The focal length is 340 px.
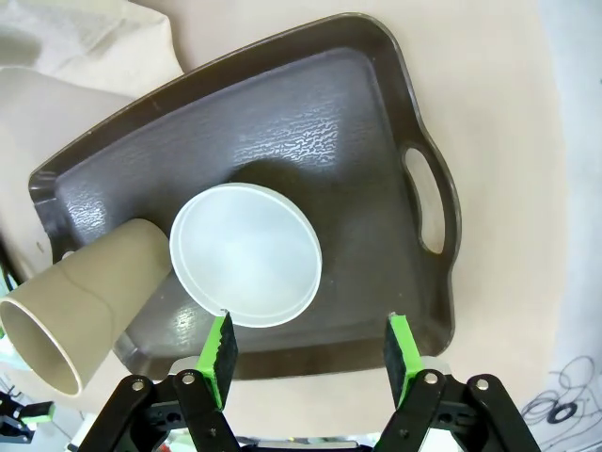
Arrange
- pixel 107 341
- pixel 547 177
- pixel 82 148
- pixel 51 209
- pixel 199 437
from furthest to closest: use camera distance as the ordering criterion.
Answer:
pixel 51 209
pixel 82 148
pixel 547 177
pixel 107 341
pixel 199 437

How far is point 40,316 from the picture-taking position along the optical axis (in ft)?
0.520

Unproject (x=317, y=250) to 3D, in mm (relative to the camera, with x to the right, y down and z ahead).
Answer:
(10, 12, 222)

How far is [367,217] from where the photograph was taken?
0.266m

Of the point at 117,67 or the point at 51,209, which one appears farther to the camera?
the point at 51,209

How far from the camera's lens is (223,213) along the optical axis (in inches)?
10.45

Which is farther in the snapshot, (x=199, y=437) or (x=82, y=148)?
(x=82, y=148)

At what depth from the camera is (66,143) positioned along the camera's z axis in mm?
287

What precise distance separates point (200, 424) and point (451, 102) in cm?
24.4

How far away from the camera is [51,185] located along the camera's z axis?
0.306 metres

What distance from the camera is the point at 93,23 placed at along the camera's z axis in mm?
229

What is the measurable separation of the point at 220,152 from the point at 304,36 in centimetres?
11.2

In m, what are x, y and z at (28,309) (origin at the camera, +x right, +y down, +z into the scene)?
(-0.165, 0.046, 0.156)

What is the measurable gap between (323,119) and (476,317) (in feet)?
0.751

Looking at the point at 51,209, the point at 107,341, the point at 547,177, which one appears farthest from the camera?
the point at 51,209

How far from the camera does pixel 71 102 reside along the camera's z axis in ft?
0.875

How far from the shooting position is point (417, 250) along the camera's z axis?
0.271 m

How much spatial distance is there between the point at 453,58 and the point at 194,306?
0.325 m

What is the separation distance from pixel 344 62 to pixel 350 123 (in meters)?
0.045

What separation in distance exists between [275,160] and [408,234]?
12.0 centimetres

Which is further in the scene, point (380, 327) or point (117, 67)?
point (380, 327)

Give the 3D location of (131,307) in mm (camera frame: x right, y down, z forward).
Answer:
(-133, 58, 240)

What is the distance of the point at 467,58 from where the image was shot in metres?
0.204
